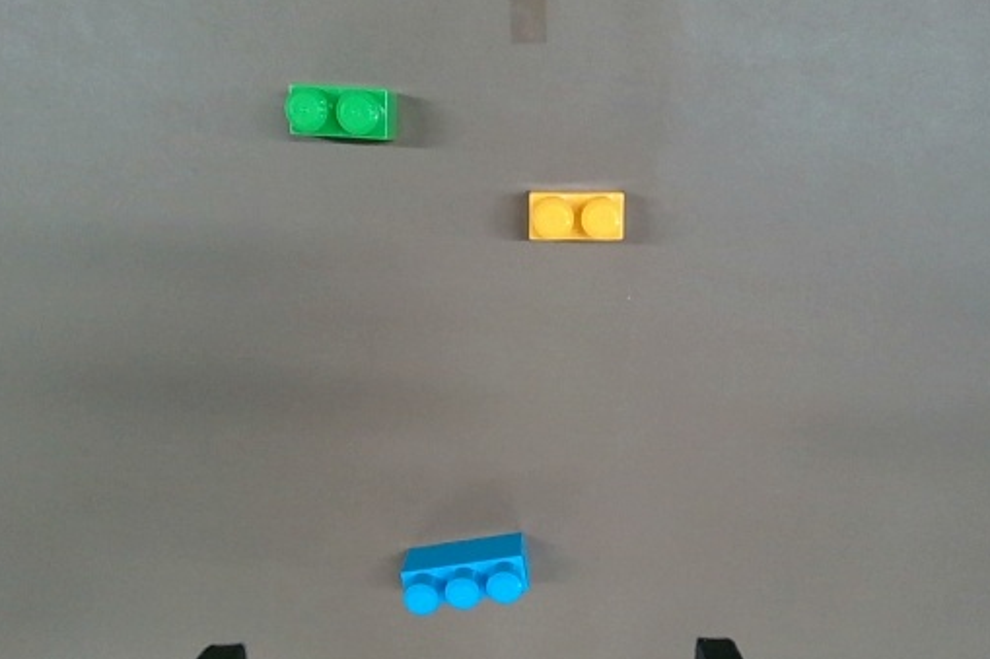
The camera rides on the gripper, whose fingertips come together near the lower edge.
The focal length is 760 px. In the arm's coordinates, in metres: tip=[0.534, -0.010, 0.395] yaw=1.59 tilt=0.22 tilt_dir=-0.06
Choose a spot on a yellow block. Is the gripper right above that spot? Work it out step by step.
Yellow block: pixel (563, 214)
Where the gripper would land: (517, 288)
Offset right in the image ≈ 0.032 m
Offset up in the image ≈ 0.056 m
Image right, in the arm's axes = (cos(yaw), sin(yaw)) = (cos(1.59), sin(1.59)) = (-0.019, 1.000)
Image up, in the arm's axes = (-sin(yaw), cos(yaw)) = (-1.000, -0.019)
Move = offset right × image right + offset up × image up = 0.032 × (-0.019, 1.000) + 0.056 × (-1.000, -0.019) = (-0.057, 0.031) m
Target = tip + move = (0.534, -0.010) + (-0.057, 0.031) = (0.477, 0.021) m
Distance to move = √((-0.057)² + 0.031²) = 0.065 m
Lined up (within 0.02 m)? 0.065 ≥ 0.02, so no
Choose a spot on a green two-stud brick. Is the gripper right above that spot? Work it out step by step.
Green two-stud brick: pixel (358, 113)
Where the gripper would land: (517, 288)
Offset right in the image ≈ -0.095 m
Offset up in the image ≈ 0.122 m
Image right, in the arm's axes = (cos(yaw), sin(yaw)) = (cos(1.59), sin(1.59)) = (-0.019, 1.000)
Image up, in the arm's axes = (-sin(yaw), cos(yaw)) = (-1.000, -0.019)
Move = offset right × image right + offset up × image up = -0.095 × (-0.019, 1.000) + 0.122 × (-1.000, -0.019) = (-0.120, -0.097) m
Target = tip + move = (0.534, -0.010) + (-0.120, -0.097) = (0.414, -0.107) m
Distance to move = √((-0.120)² + (-0.097)²) = 0.154 m
Lined up (within 0.02 m)? 0.154 ≥ 0.02, so no
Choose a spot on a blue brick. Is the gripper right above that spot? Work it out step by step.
Blue brick: pixel (463, 570)
Where the gripper would land: (517, 288)
Offset right in the image ≈ -0.045 m
Offset up in the image ≈ -0.211 m
Image right, in the arm's axes = (cos(yaw), sin(yaw)) = (cos(1.59), sin(1.59)) = (-0.019, 1.000)
Image up, in the arm's axes = (-sin(yaw), cos(yaw)) = (-1.000, -0.019)
Move = offset right × image right + offset up × image up = -0.045 × (-0.019, 1.000) + (-0.211) × (-1.000, -0.019) = (0.212, -0.041) m
Target = tip + move = (0.534, -0.010) + (0.212, -0.041) = (0.746, -0.051) m
Distance to move = √(0.212² + (-0.041)²) = 0.216 m
Lined up (within 0.02 m)? 0.216 ≥ 0.02, so no
